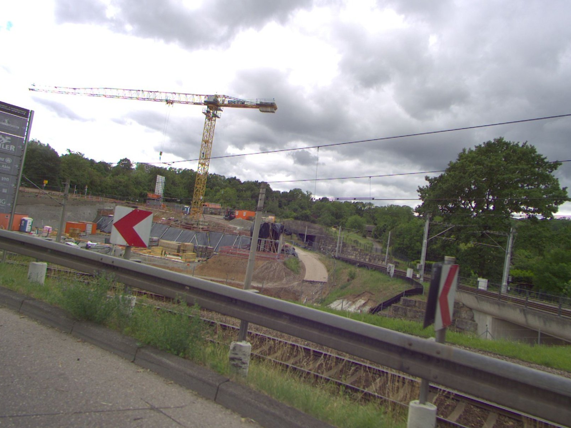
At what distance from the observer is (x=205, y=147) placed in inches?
3117

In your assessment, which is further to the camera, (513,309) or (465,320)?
(465,320)

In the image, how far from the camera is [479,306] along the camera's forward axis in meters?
26.3

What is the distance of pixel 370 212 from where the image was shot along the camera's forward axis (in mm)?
12754

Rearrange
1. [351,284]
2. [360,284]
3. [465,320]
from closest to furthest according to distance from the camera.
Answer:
[465,320]
[360,284]
[351,284]

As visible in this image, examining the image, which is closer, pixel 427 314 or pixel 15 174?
pixel 15 174

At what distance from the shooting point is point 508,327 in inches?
987

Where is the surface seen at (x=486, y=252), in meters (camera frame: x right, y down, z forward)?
(27.76, 5.14, 47.69)

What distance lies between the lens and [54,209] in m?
71.4

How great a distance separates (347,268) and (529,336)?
28016 mm

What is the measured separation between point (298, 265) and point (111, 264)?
2449cm

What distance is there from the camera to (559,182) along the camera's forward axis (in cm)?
4206

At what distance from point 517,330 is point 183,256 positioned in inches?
1584

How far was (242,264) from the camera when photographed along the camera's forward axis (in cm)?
4769

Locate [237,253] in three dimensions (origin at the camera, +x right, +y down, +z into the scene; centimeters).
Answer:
(-667, 523, 4877)

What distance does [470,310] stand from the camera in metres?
27.7

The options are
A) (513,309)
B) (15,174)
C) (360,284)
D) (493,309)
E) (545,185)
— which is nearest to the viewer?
(15,174)

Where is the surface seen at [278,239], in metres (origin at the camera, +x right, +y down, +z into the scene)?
(-1.16, 4.10, 58.66)

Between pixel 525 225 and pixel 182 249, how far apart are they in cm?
4880

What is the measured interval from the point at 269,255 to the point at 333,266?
33.4 ft

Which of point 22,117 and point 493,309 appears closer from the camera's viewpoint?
point 22,117

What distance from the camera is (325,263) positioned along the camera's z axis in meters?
56.8

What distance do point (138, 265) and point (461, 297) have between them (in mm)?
44584
